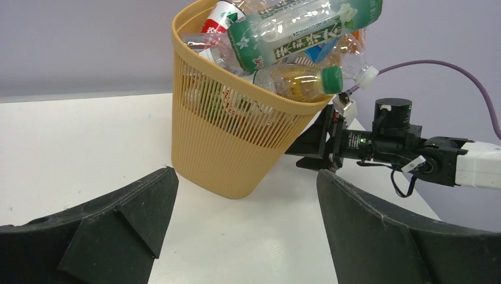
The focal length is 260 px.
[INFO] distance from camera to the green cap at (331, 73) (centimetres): 32.0
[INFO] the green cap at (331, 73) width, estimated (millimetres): 26
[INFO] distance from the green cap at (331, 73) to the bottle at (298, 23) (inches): 2.9
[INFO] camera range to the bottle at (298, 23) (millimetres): 294
